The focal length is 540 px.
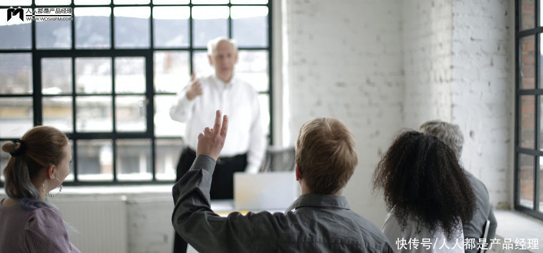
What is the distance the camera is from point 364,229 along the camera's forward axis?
1.53 metres

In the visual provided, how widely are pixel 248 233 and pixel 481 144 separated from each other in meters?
2.83

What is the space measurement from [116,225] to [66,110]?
1.22m

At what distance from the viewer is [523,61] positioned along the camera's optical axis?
3697 millimetres

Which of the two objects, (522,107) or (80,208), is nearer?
(522,107)

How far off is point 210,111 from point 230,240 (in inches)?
117

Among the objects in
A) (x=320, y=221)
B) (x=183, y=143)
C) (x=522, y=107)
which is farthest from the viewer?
(x=183, y=143)

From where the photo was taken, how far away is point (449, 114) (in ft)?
12.6

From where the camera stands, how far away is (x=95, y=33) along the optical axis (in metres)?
4.94

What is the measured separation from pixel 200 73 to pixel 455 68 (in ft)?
7.61

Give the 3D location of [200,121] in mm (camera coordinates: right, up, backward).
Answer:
(-575, 42, -4363)

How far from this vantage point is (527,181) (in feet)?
12.2

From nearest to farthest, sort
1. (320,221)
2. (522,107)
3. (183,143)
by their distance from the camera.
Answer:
(320,221) < (522,107) < (183,143)

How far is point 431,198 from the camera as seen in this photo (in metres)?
1.88

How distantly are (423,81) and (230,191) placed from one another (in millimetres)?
1806

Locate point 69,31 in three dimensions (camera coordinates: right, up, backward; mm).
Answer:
(-1852, 872, -4934)

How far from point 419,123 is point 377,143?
19.1 inches

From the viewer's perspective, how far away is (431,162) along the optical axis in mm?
1893

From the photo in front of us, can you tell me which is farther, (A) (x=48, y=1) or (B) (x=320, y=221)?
(A) (x=48, y=1)

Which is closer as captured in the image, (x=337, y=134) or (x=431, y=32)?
(x=337, y=134)

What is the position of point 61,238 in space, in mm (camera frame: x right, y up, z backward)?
(-753, -403, -1925)

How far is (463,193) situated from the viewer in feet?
6.42

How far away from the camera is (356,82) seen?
189 inches
